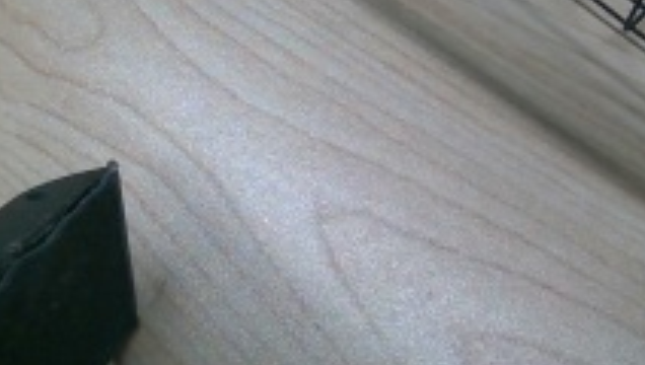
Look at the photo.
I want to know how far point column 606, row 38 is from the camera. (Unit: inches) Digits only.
4.3

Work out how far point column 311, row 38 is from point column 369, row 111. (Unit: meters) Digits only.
0.018

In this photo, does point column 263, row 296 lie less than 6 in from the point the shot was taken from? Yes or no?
yes

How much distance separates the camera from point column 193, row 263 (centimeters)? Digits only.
10.2

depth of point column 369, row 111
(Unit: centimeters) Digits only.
10.9

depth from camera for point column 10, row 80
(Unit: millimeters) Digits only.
119

